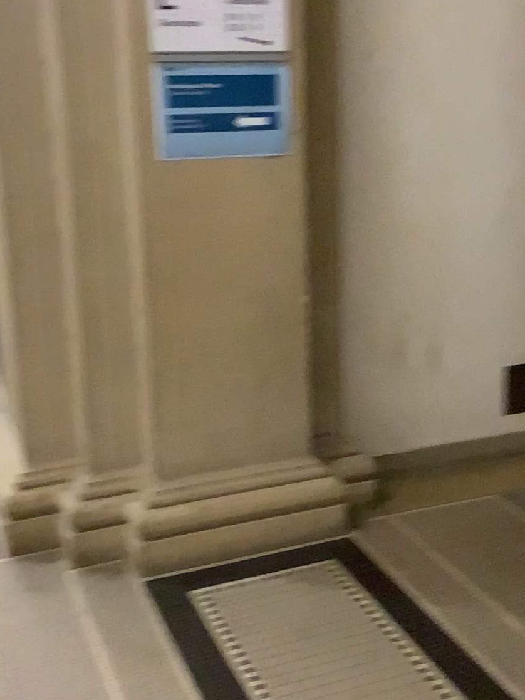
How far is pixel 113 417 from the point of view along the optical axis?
332cm

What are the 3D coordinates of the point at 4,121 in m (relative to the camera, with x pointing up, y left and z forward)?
(0.73, 0.82, 3.19)

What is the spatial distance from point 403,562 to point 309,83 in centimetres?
160

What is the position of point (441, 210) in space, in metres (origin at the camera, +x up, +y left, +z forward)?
(0.52, -0.67, 3.71)

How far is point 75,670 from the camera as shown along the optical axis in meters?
2.72

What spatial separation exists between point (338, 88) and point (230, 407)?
1.16 m

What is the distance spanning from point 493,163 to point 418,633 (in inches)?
71.8

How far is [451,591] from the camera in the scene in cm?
303

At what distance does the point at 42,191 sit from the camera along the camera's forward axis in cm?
324

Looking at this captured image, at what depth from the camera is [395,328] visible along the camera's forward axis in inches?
148

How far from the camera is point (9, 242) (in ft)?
10.8

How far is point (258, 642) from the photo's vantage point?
281cm

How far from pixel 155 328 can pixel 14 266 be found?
546 millimetres

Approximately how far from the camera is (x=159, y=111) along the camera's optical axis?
2.97 metres

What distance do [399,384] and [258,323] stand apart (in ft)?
2.66

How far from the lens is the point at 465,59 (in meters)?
3.60

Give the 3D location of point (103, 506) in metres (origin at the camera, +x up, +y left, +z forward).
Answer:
(-0.51, 0.52, 3.33)
